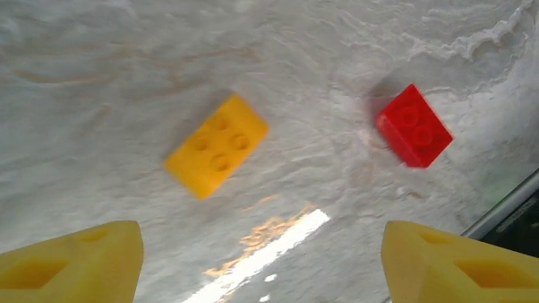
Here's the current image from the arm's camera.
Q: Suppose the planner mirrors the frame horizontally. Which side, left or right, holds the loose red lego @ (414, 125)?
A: Left
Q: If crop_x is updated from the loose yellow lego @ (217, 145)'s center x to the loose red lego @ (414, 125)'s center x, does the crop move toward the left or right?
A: Right
